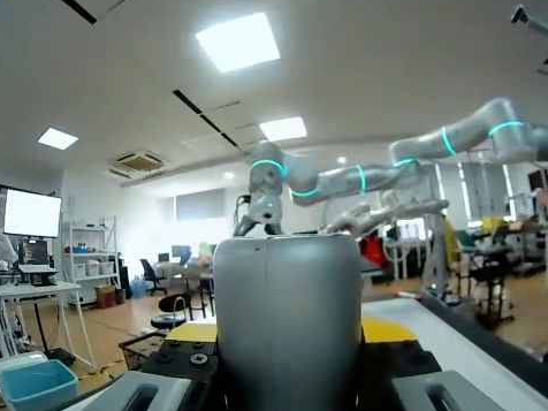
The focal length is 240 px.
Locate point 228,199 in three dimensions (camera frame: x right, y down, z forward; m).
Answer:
(-1.014, -0.130, 5.378)

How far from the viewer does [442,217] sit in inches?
77.17

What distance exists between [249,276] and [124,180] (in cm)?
577.2

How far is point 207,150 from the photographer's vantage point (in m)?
4.027

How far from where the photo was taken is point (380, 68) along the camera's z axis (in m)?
2.099

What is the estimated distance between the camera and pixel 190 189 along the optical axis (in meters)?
5.544

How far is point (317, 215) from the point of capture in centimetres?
505.1

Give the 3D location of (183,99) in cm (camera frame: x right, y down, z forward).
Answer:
(-103.7, -119.3, 244.3)

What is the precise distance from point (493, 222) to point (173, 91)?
5.260 metres

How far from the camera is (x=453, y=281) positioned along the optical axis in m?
2.255

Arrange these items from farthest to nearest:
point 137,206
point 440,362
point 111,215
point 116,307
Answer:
point 137,206 → point 111,215 → point 116,307 → point 440,362

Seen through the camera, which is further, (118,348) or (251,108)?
(251,108)

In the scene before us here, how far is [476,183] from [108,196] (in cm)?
754.1

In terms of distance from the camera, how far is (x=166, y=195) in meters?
5.675

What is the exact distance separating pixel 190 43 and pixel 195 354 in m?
2.256

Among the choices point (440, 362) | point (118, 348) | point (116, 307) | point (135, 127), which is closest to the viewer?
point (440, 362)

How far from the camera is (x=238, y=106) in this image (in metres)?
2.806

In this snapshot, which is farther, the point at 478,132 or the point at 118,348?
the point at 118,348

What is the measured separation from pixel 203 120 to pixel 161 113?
57.9 cm

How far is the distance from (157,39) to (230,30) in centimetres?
64.0

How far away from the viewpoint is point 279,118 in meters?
3.189

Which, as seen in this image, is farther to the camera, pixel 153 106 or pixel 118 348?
pixel 153 106

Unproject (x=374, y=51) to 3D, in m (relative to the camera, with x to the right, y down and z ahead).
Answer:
(0.920, -1.496, 1.848)
